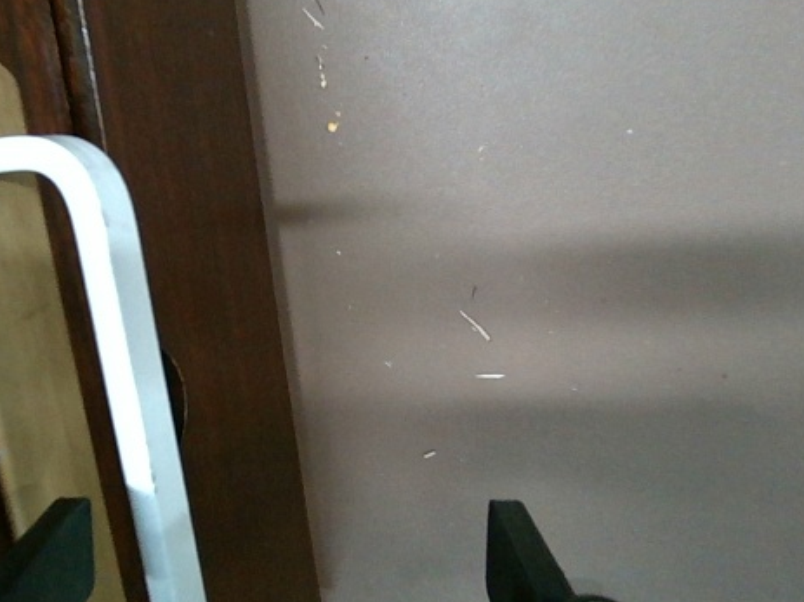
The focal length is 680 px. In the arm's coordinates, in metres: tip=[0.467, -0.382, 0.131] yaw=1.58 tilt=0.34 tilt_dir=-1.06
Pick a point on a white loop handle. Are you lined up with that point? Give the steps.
White loop handle: pixel (127, 412)
Where the gripper would land: (403, 332)
Error right in the image ~ -0.030 m
Error up in the image ~ 0.033 m, ignoring height (the point only appears below the landing spot because of the viewpoint)
Image right, in the arm's axes = (cos(yaw), sin(yaw)) = (cos(1.58), sin(1.58)) = (-0.009, 1.000)
Image up, in the arm's axes = (-sin(yaw), cos(yaw)) = (-1.000, -0.009)
Move = error right * image right + error up * image up = -0.030 * (-0.009, 1.000) + 0.033 * (-1.000, -0.009) = (-0.033, -0.030) m
New position = tip + move = (0.467, -0.382) + (-0.033, -0.030) = (0.434, -0.412) m
Length of the move = sqrt((-0.033)**2 + (-0.030)**2) = 0.045 m
Lined up (within 0.02 m)? 0.045 >= 0.02, so no
